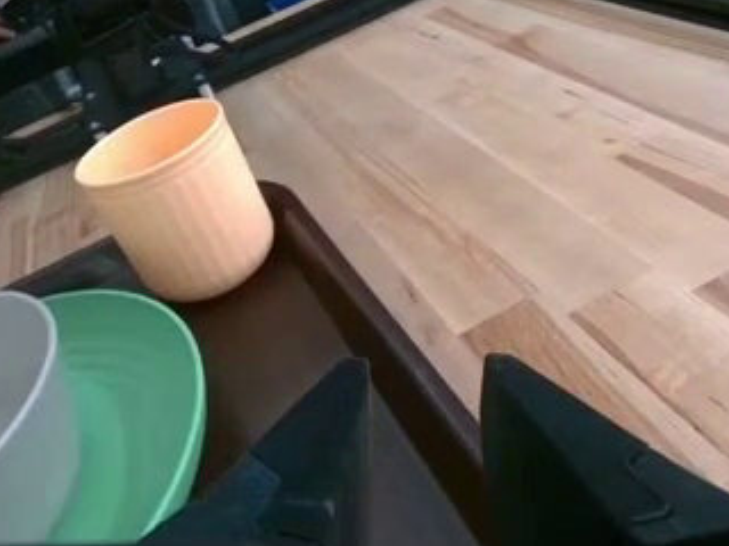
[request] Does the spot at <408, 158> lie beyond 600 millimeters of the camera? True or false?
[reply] false
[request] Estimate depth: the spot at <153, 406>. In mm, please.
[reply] 338 millimeters
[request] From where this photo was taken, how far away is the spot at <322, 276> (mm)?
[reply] 379 millimeters
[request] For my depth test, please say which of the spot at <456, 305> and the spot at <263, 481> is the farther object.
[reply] the spot at <456, 305>
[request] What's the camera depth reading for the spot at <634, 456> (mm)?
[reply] 72 millimeters
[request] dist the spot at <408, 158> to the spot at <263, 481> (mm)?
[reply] 428 millimeters
